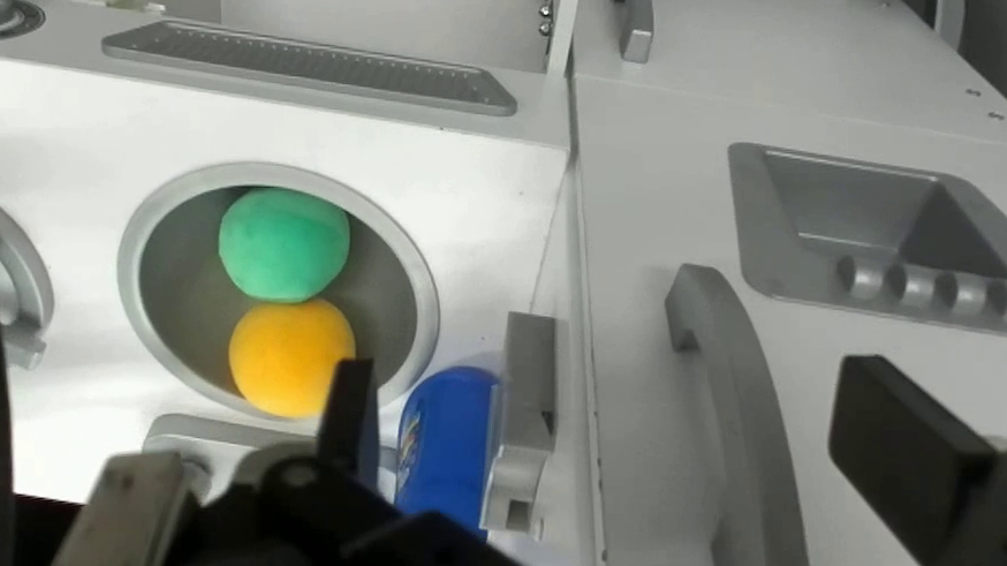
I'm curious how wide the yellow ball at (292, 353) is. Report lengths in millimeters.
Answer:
Best guess: 65 mm.
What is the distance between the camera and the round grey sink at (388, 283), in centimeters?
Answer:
The camera is 42.4 cm from the round grey sink at (388, 283).
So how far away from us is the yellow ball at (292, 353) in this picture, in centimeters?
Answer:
I'd estimate 42.9 cm.
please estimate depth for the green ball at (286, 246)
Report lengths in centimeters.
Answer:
I'd say 41.5 cm.
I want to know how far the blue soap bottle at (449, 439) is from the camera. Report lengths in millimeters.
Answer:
I'd estimate 381 mm.
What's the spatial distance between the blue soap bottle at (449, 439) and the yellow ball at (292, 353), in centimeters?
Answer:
10.1 cm
